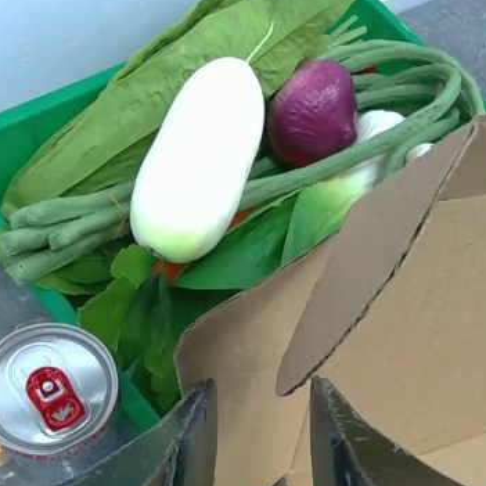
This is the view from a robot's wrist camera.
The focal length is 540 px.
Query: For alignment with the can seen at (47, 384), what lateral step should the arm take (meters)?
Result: 0.081 to the left
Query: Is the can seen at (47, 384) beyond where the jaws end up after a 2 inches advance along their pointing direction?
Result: No
